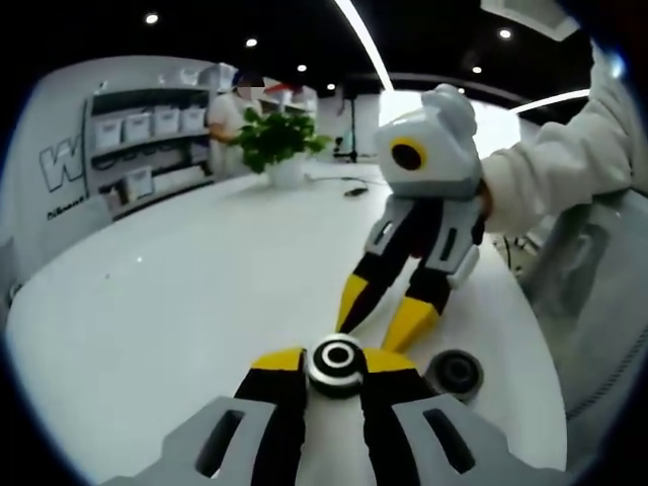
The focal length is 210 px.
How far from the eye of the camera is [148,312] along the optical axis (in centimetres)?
16.5

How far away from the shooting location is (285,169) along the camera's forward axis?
2.282 feet

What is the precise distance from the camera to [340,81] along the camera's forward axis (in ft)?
12.346

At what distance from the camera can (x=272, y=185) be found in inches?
29.43

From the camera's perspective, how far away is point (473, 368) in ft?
0.321

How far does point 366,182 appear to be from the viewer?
2.629ft

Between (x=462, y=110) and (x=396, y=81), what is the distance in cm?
550.2

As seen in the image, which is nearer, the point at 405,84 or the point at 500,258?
the point at 500,258

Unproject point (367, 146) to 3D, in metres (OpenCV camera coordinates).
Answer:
(0.905, -2.424, 4.630)

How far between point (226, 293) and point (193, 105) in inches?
113.73

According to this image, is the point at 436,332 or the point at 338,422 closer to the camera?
the point at 338,422

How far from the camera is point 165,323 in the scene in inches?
6.17

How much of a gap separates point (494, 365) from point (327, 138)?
726mm

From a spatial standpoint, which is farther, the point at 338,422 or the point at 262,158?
the point at 262,158

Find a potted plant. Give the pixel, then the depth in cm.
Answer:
(278, 142), 62.7 cm

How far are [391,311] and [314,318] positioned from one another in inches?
2.71

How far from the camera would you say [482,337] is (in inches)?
5.48

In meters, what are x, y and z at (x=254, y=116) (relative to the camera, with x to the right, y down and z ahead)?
(-0.261, -0.465, 0.624)
